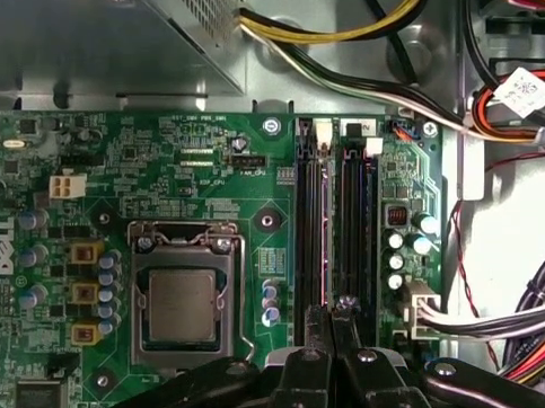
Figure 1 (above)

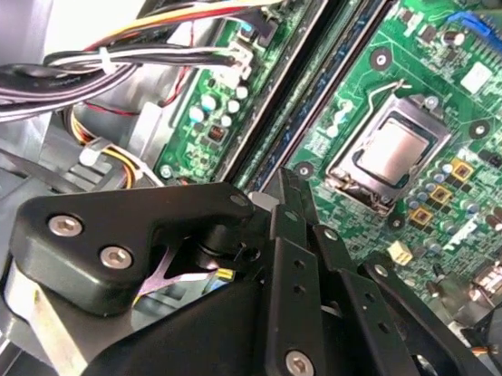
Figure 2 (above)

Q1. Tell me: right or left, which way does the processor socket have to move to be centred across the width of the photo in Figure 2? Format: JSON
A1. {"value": "left"}

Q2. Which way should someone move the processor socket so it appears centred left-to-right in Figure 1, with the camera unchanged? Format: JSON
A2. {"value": "right"}

